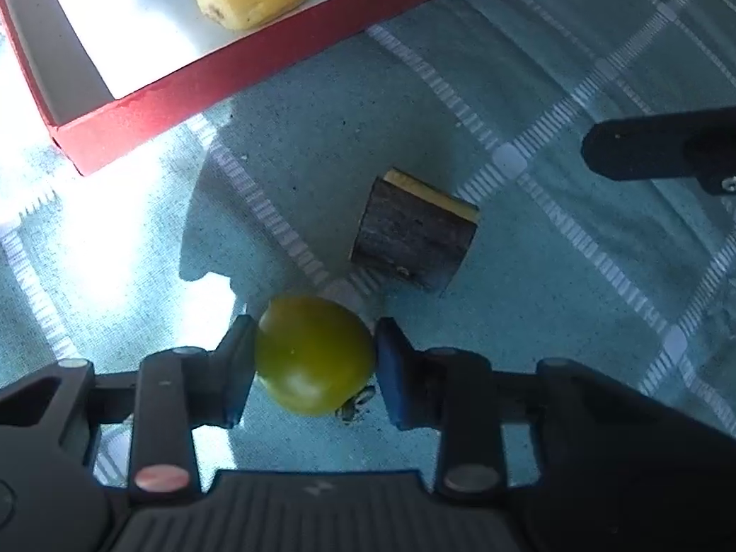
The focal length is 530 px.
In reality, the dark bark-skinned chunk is 34 millimetres wide.
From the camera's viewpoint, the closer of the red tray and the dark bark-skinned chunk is the dark bark-skinned chunk.
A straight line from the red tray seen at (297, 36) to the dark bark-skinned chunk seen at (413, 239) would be 95 millimetres long.
